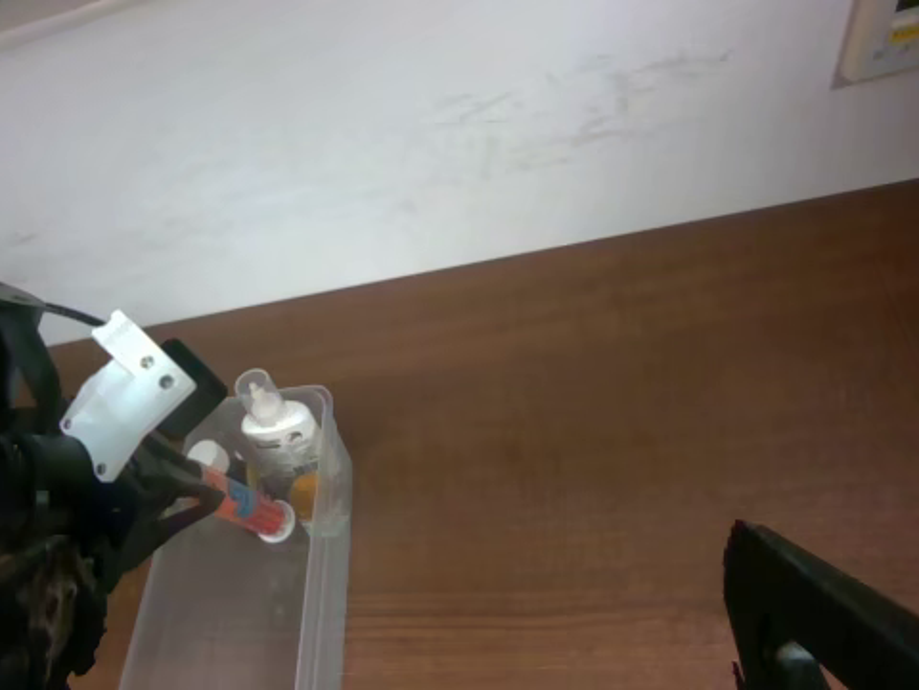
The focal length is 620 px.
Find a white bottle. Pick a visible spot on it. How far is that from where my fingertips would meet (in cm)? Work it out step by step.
Where the fingertips would meet: at (376, 571), depth ≈ 9.5 cm
White bottle: at (278, 422), depth ≈ 52.6 cm
Forward = object depth - fingertip depth = 52.6 - 9.5 = 43.1 cm
Right of the fingertips ≈ -8.3 cm
Down from the fingertips ≈ 3.2 cm
Total distance = sqrt(forward^2 + right^2 + down^2) = sqrt(43.1^2 + (-8.3)^2 + 3.2^2) = 44.0 cm
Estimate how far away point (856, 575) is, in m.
0.424
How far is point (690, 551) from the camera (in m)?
0.464
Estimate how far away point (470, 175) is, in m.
0.650
